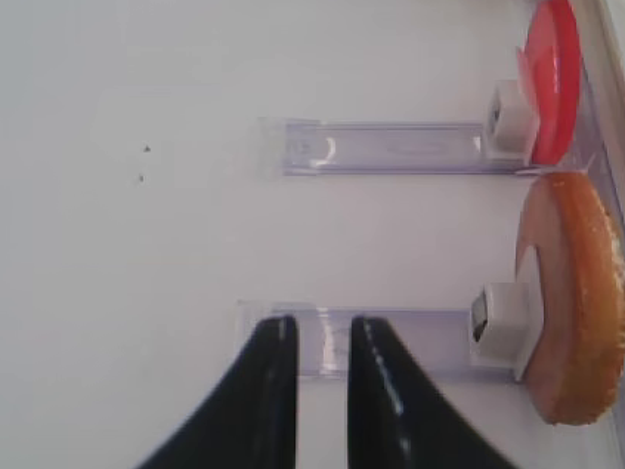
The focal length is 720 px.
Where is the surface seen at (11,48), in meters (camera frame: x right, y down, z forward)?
(-0.179, -0.111, 0.426)

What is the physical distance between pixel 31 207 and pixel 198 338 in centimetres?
11.6

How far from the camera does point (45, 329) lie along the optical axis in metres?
0.33

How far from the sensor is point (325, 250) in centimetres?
33.9

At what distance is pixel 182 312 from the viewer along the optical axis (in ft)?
1.08

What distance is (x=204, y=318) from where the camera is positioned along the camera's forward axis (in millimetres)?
326

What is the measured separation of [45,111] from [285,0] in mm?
156

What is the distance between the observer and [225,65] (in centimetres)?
41.0

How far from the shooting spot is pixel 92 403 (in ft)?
1.02

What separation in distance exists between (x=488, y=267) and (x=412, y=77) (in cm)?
12.2

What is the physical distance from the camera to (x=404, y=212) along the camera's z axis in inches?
13.68

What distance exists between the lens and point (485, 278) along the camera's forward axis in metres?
0.33

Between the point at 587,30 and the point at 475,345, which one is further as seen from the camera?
the point at 587,30

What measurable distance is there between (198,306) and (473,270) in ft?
0.41

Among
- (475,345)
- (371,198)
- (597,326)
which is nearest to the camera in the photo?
(597,326)

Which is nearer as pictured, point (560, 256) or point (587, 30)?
point (560, 256)

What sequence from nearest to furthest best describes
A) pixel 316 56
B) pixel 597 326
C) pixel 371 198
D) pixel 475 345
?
pixel 597 326 < pixel 475 345 < pixel 371 198 < pixel 316 56

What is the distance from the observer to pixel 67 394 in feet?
1.03

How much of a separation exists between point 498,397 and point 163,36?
0.909 feet

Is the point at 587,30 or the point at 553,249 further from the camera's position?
the point at 587,30

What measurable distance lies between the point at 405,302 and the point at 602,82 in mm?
164

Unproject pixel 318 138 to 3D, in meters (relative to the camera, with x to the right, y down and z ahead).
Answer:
(0.003, -0.050, 0.374)

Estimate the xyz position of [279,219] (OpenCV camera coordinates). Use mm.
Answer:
(-16, -7, 350)
